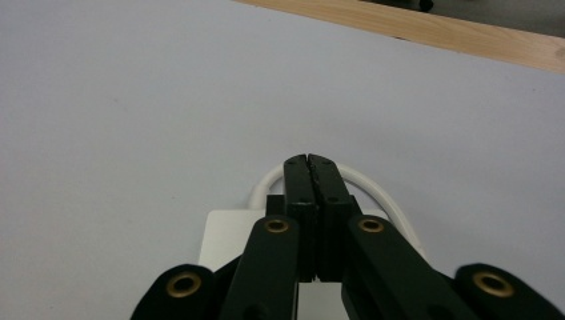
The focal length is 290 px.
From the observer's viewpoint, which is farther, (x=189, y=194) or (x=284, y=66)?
(x=284, y=66)

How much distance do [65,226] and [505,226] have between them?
244 millimetres

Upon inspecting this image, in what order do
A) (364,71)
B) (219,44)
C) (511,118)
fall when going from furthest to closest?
(219,44) > (364,71) > (511,118)

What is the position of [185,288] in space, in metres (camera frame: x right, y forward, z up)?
(-0.019, 0.058, -0.026)

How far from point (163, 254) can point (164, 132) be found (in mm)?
89

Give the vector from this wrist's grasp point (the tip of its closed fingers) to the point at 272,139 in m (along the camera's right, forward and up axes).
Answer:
(-0.015, 0.085, 0.020)

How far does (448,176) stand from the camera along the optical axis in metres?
0.172

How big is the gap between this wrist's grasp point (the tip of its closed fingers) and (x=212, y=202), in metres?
0.078

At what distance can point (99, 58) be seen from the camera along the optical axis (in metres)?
0.267

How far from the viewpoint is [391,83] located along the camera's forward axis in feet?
0.736

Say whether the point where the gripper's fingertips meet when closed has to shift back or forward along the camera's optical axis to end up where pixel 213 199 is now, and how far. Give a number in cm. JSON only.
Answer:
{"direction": "forward", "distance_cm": 5.9}

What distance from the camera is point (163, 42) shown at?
0.276 meters

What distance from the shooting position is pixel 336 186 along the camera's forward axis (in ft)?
0.279

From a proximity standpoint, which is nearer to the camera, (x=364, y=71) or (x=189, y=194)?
(x=189, y=194)

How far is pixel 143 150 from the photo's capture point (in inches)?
7.75

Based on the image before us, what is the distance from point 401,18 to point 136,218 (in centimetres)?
32.5

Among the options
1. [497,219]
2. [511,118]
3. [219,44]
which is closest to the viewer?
[497,219]

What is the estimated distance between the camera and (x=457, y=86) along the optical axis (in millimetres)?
219

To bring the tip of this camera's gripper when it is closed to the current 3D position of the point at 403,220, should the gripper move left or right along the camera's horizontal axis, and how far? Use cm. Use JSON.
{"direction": "right", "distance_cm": 5.5}

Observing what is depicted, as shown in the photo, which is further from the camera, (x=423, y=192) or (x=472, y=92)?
(x=472, y=92)

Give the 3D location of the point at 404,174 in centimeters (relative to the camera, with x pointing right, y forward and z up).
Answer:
(7.4, 17.5, -0.9)

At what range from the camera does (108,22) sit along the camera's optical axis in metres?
0.305

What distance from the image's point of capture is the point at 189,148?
0.640 feet

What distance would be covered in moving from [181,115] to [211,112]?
0.022 metres

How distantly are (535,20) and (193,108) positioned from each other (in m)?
1.812

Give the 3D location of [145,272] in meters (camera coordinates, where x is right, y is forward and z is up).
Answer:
(-0.070, 0.148, -0.058)

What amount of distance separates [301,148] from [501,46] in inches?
9.50
